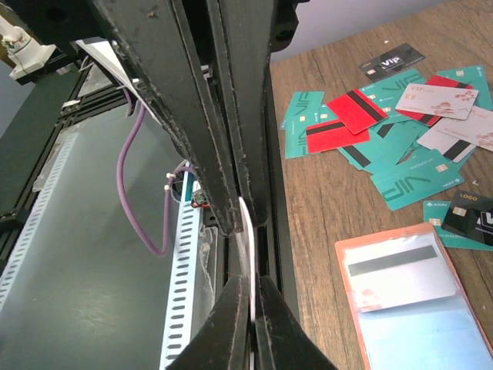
Prompt: Reading across the image the way English is read, which one comes later, the teal card at column 435, row 210 or the red card at column 355, row 109?
Response: The teal card

Prompt: If the arm must approach the red card at column 355, row 109 from the side without crossing over the teal card at column 435, row 210 in the image, should it come from the right or left?
Response: Left

